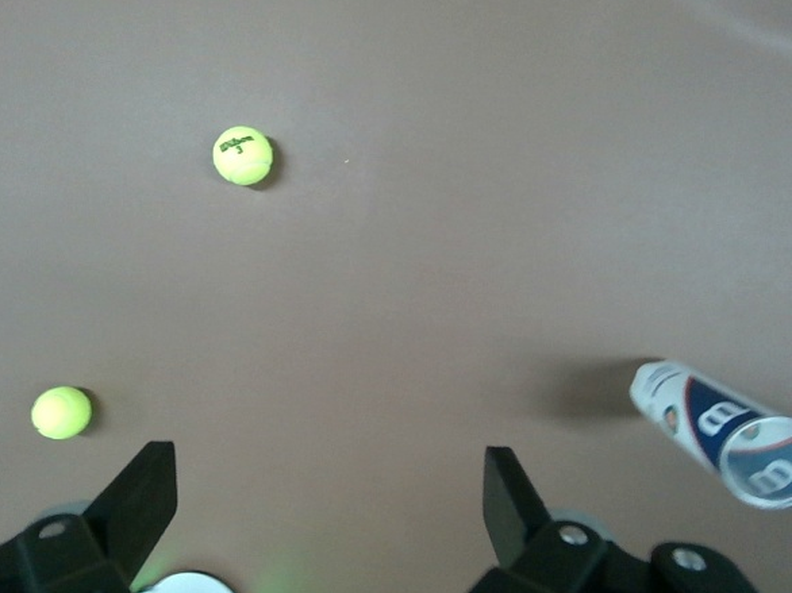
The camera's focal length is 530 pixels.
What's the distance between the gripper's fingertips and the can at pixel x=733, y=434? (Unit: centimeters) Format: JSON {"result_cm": 42.5}
